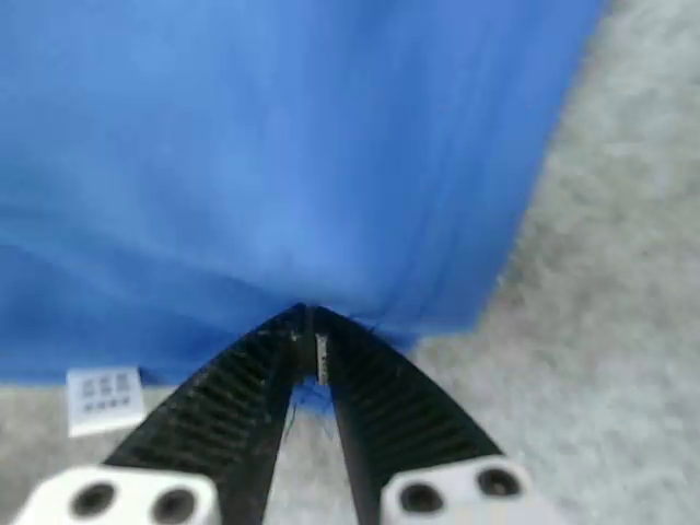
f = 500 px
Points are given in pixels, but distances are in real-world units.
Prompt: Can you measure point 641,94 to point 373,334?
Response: 75 mm.

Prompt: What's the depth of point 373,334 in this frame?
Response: 118 mm.

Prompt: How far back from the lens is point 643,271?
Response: 116 mm.

